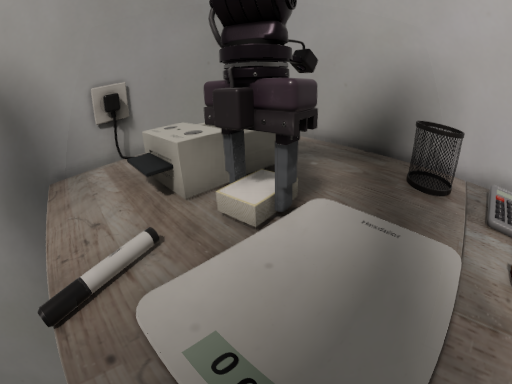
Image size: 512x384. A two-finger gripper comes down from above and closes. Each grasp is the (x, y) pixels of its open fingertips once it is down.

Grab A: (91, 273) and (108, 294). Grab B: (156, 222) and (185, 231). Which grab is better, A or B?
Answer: A

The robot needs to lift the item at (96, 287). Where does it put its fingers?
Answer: [[89, 264], [130, 289]]

